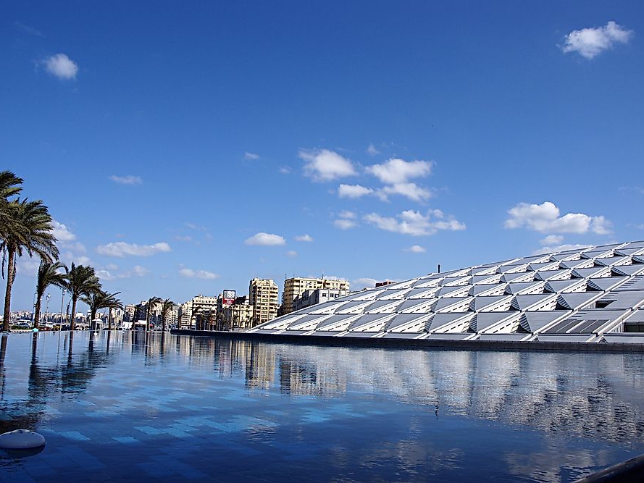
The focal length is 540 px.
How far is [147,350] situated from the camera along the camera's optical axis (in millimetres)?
24020

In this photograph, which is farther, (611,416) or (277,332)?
(277,332)

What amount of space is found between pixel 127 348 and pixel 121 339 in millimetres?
14839

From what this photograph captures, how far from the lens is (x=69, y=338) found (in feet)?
114

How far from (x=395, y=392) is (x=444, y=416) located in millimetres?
2529

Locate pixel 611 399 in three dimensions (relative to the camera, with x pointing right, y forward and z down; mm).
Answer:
(5105, 9603, 2791)

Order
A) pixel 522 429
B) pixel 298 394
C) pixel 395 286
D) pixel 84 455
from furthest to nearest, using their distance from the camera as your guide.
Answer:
1. pixel 395 286
2. pixel 298 394
3. pixel 522 429
4. pixel 84 455

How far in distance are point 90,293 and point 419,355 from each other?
182 ft

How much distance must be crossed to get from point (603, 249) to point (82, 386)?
39.3m

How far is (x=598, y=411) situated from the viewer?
826 centimetres

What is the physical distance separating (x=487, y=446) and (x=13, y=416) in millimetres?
5805

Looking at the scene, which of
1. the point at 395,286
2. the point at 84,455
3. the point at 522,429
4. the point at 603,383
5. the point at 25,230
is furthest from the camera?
the point at 395,286

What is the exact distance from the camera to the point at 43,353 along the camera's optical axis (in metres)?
18.5

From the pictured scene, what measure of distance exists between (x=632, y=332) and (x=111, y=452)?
24365mm

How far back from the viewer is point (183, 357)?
1948 centimetres

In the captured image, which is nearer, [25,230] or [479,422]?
[479,422]

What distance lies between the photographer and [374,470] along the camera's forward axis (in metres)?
4.94

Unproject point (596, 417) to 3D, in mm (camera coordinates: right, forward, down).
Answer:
(3914, 7751, 2511)

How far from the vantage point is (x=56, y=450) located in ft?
17.5

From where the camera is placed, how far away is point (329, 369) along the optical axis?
48.8ft

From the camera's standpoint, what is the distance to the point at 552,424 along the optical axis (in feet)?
23.7

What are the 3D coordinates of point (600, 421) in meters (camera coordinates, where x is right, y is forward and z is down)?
(3.79, 7.40, 2.46)

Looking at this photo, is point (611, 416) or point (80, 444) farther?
point (611, 416)
